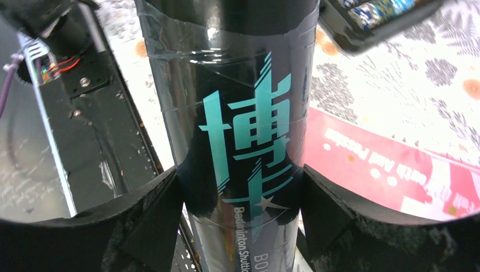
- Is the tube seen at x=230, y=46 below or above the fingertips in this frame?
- above
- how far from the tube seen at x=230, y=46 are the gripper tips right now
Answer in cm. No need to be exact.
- 9 centimeters
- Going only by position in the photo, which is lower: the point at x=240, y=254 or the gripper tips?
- the point at x=240, y=254
